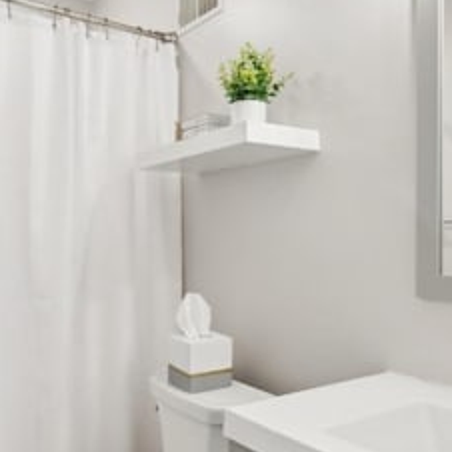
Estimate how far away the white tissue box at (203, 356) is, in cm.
153.4
